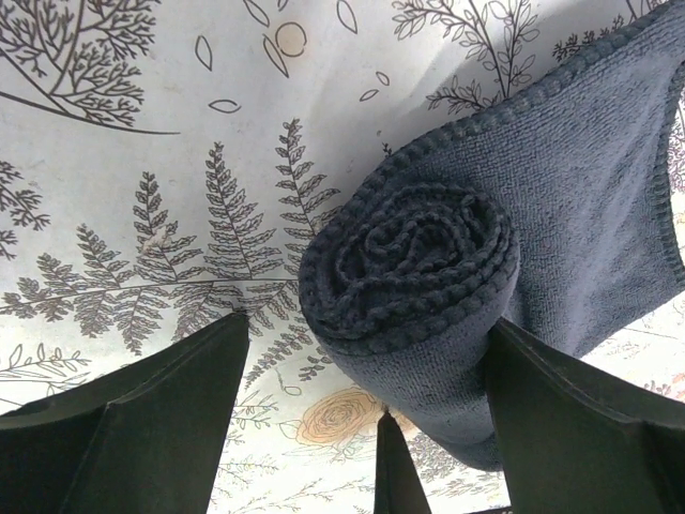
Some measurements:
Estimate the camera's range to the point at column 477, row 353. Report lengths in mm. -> Somewhere near 130 mm.
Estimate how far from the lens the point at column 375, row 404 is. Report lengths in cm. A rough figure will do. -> 21 cm.
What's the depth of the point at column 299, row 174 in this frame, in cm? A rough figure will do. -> 13 cm, roughly.
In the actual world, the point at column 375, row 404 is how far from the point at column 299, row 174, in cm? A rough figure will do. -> Close to 13 cm.
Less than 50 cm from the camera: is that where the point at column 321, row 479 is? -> yes
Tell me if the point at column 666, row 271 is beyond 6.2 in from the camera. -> yes
